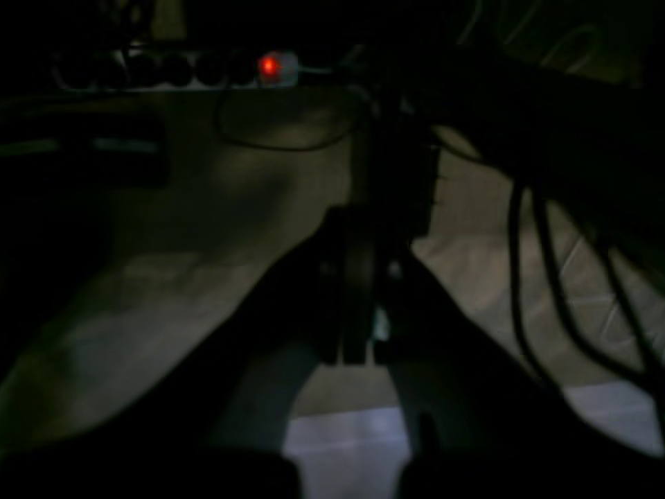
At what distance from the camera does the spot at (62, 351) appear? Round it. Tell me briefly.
Looks like 27 inches.
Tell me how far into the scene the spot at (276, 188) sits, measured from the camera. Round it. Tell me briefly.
Roughly 24 inches from the viewpoint.
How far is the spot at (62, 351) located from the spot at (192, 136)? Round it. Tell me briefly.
approx 18 inches
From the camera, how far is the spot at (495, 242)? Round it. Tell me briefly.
It's roughly 28 inches from the lens.
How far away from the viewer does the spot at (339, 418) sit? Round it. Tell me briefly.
It's roughly 32 inches from the lens.
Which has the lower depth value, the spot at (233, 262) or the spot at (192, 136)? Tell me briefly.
It looks like the spot at (192, 136) is nearer.
